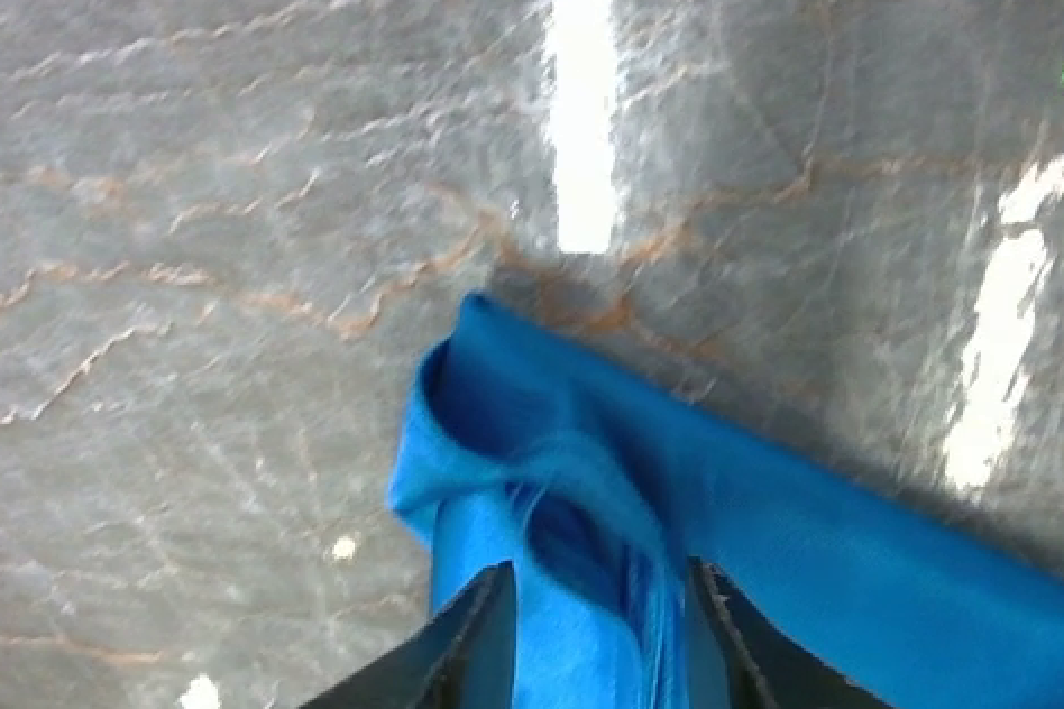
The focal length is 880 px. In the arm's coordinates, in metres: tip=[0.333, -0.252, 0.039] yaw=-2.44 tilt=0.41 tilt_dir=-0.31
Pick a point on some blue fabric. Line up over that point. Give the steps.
Blue fabric: at (553, 463)
Going straight down, the gripper lands at: (623, 522)
Gap right in the image ≈ -0.012 m
Gap up in the image ≈ 0.013 m
Image right, in the arm's axes = (cos(yaw), sin(yaw)) = (cos(-2.44), sin(-2.44)) = (-0.764, -0.645)
Image up, in the arm's axes = (-sin(yaw), cos(yaw)) = (0.645, -0.764)
Move = gap right × image right + gap up × image up = -0.012 × (-0.764, -0.645) + 0.013 × (0.645, -0.764) = (0.018, -0.002) m
New position = tip + move = (0.333, -0.252) + (0.018, -0.002) = (0.351, -0.254) m
Length of the move = √(0.018² + (-0.002)²) = 0.018 m
Lined up already (within 0.02 m)? 0.018 < 0.02, so yes
